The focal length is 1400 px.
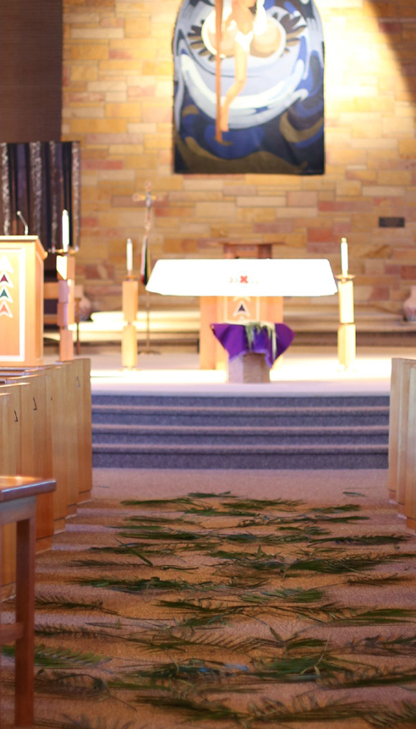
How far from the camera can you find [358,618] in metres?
4.10

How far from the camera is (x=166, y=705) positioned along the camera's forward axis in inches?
127

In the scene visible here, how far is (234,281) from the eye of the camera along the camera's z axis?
31.0ft

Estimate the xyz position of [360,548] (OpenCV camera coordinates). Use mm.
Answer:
(582, 702, 5299)

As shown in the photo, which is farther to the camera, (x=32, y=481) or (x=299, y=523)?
(x=299, y=523)

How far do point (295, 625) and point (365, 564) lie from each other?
3.23ft

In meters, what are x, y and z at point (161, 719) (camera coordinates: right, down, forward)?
(-0.11, 0.80, 3.13)

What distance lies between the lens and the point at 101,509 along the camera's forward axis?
245 inches

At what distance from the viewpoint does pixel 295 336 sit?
14838mm

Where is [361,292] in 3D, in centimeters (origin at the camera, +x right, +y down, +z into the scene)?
(166, -77, 1517)

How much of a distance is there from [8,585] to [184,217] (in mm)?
10944

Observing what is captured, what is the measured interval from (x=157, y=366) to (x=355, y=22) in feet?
18.4

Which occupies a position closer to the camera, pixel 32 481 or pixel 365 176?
pixel 32 481

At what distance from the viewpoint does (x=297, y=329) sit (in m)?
14.6

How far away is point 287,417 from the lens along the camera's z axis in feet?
27.0

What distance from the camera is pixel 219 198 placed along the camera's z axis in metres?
15.1

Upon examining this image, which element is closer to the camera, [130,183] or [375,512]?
[375,512]

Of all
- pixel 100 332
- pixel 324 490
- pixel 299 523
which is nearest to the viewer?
pixel 299 523

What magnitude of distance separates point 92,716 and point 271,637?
0.85m

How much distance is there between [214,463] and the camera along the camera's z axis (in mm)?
7669

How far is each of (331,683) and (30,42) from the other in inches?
502

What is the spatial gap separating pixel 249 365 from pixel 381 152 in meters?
6.38

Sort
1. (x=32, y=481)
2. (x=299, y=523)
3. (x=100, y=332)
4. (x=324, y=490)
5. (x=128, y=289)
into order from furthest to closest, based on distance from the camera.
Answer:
(x=100, y=332)
(x=128, y=289)
(x=324, y=490)
(x=299, y=523)
(x=32, y=481)
